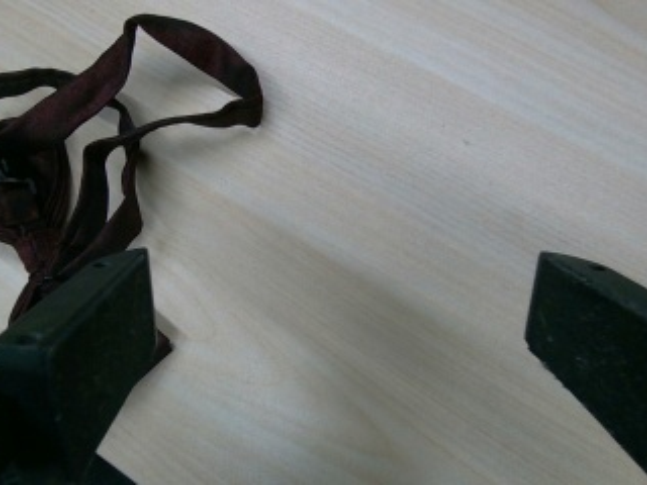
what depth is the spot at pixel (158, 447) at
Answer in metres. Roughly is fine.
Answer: 0.16 metres.
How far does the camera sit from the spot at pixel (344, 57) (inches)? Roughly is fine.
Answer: 7 inches.
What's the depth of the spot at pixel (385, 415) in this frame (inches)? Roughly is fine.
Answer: 6 inches.
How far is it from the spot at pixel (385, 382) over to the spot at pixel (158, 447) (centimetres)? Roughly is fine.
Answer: 9 centimetres.
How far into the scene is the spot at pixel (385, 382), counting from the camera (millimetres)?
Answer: 159 millimetres.
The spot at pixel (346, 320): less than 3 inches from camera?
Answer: No.
